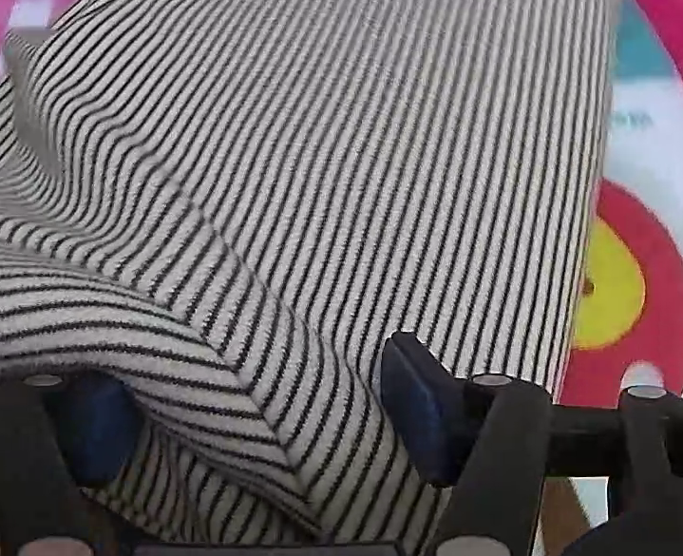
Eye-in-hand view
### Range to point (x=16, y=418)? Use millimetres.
80

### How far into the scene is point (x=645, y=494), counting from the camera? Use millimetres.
69

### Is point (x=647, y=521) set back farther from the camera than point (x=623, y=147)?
no

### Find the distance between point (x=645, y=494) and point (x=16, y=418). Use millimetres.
73

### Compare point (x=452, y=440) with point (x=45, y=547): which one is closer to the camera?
point (x=45, y=547)

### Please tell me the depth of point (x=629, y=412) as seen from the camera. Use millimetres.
90

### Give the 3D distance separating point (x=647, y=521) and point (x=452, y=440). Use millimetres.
37

